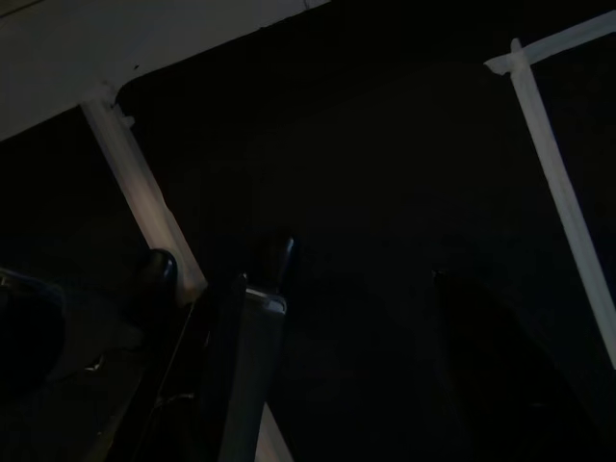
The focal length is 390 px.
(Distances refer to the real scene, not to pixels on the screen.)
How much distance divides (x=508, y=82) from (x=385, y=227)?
0.306 meters

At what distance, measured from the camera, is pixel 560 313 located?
0.618 meters

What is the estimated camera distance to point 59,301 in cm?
34.4

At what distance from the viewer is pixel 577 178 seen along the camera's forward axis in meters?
0.613

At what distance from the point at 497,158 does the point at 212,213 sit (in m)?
0.470

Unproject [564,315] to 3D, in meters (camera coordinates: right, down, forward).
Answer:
(0.420, 0.146, 0.619)

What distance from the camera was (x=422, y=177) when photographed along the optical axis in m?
0.623

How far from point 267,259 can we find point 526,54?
53.2 centimetres

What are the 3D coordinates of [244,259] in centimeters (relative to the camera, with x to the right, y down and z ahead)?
(-10.1, 5.5, 63.0)

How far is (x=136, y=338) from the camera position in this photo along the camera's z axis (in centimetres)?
58.2

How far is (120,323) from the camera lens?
1.755 feet

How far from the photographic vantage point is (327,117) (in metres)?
0.627

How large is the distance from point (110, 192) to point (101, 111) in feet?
0.441

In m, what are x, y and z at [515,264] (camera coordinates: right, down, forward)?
(0.339, 0.063, 0.620)

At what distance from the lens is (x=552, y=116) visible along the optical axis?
61.0 cm

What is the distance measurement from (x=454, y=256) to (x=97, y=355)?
526 mm

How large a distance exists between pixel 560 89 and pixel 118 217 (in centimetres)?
74.5

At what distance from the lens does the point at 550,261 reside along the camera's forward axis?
2.030ft
